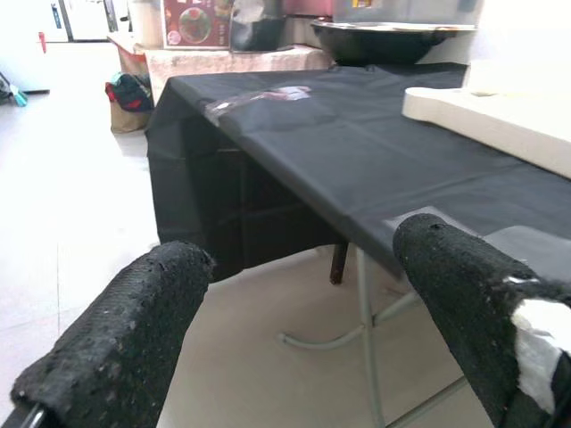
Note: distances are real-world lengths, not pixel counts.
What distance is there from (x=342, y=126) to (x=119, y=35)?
4.029ft

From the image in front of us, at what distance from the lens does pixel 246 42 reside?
107.9cm

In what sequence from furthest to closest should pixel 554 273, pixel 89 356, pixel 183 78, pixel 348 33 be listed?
pixel 348 33
pixel 183 78
pixel 554 273
pixel 89 356

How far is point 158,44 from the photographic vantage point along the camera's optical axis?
3.378ft

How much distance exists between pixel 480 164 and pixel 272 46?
3.047 feet

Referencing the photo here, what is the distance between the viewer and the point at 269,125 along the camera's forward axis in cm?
46.7

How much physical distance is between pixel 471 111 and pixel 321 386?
2.305 ft

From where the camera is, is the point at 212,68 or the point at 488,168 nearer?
the point at 488,168

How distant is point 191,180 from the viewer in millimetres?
812

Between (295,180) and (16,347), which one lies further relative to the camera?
(16,347)

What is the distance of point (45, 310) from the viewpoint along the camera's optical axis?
1058 millimetres

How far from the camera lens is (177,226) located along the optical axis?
0.889 m

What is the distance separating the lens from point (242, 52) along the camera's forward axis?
1.087 metres

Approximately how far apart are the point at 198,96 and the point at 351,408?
738 mm

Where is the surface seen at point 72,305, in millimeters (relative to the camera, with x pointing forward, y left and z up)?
(1080, 640, -271)

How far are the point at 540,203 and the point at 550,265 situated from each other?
0.102m

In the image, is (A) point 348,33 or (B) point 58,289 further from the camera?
(B) point 58,289

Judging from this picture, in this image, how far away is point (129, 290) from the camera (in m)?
0.070

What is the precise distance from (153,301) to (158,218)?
870 millimetres

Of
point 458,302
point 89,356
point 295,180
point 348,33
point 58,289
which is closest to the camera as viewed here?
point 89,356

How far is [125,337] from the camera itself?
0.062 meters

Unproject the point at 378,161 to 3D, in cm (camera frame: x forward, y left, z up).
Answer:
(38.1, -9.4, 5.4)

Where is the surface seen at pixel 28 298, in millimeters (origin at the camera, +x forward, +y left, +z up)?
(1098, 783, -254)
